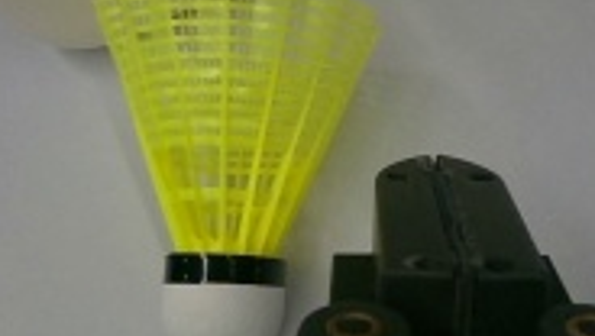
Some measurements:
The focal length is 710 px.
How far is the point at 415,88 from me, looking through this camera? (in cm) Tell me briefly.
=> Around 18.6cm.
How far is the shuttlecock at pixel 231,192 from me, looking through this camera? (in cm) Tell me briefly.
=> Around 15.0cm.
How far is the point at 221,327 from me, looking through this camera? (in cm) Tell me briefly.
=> Around 15.2cm.
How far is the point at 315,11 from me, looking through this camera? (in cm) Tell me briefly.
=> Around 14.7cm.
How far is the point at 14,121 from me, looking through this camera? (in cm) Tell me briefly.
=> Around 21.5cm.
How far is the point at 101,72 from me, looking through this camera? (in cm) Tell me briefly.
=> Around 21.5cm.
